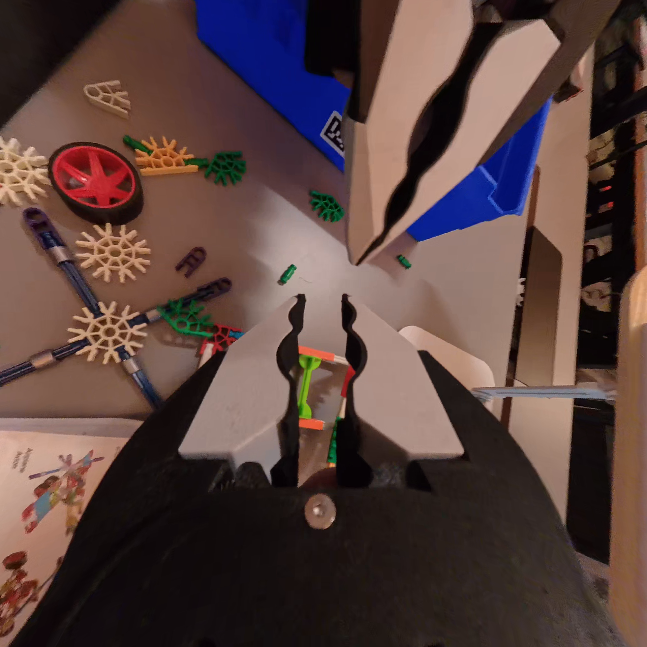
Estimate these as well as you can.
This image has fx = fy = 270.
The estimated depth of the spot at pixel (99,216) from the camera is 16.4 cm.
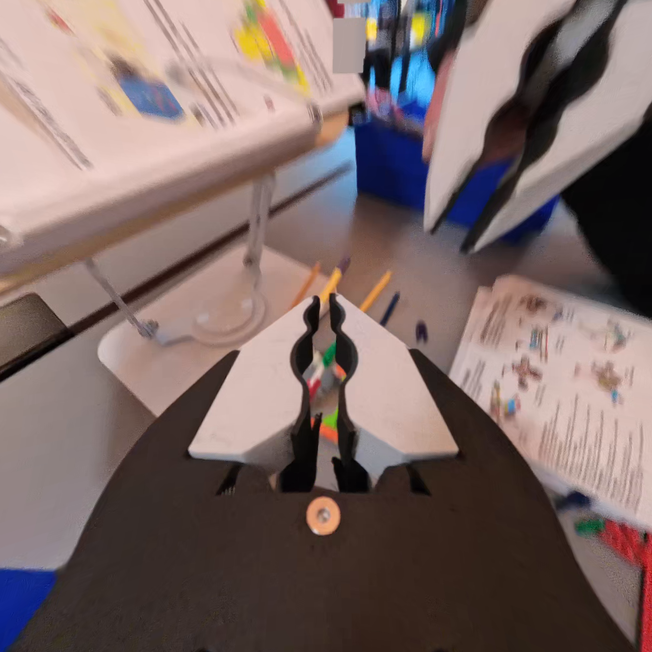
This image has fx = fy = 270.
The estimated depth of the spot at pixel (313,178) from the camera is 51.5 cm.
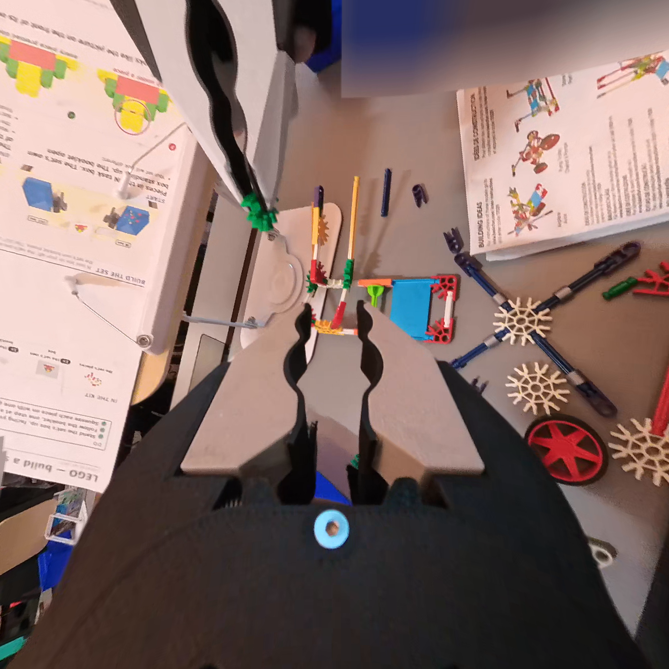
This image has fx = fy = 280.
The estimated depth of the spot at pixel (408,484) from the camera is 5.9 cm.
